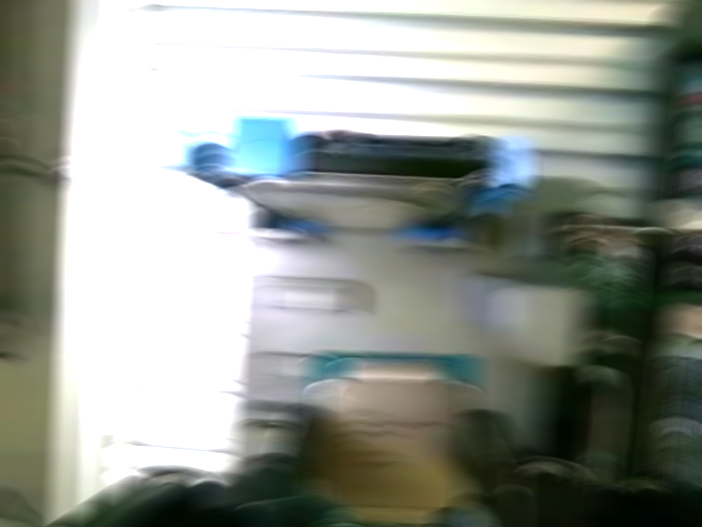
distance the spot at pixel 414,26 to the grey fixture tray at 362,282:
16 centimeters
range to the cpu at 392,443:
14 centimeters
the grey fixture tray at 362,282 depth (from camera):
33 centimeters
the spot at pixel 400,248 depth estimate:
33 centimeters
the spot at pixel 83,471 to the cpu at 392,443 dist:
30 centimeters
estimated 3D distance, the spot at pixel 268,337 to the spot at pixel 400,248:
10 centimeters
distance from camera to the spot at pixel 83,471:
35 centimeters
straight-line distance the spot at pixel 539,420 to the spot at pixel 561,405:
4 centimeters
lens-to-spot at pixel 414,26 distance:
34 centimeters
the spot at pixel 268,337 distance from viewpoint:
33 centimeters
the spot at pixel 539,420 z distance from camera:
32 centimeters
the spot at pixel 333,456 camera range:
14 centimeters
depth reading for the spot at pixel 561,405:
29 centimeters
